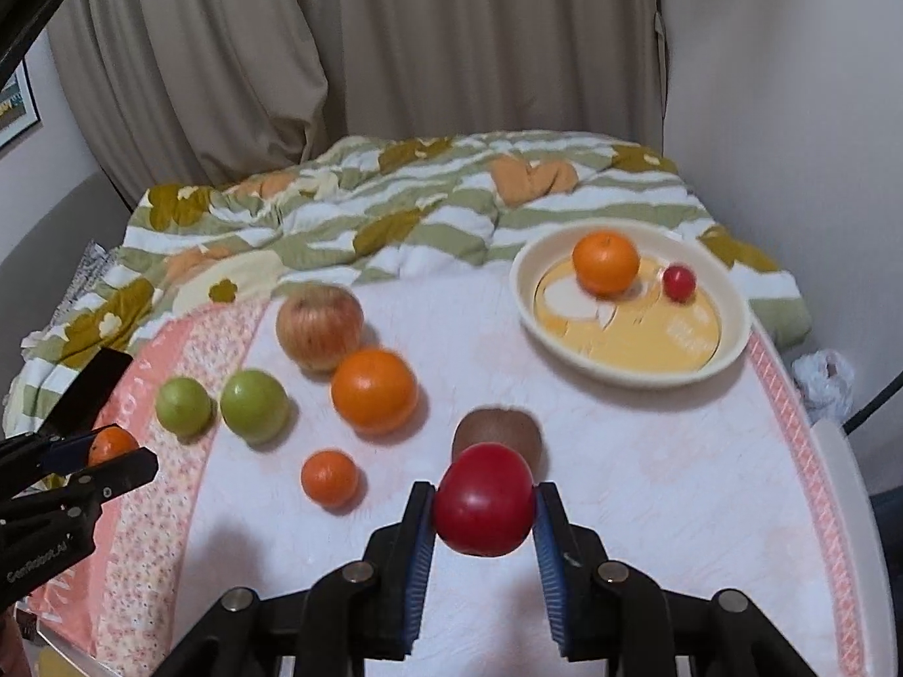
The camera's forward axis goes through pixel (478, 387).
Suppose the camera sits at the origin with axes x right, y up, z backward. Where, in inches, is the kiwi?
(0.7, -0.7, -8.9)

